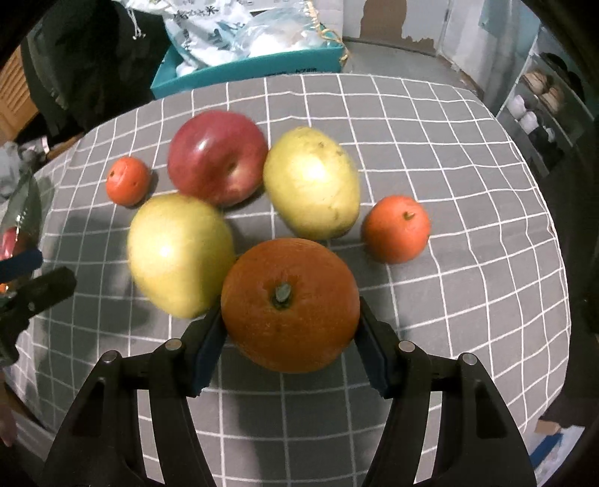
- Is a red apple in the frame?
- Yep
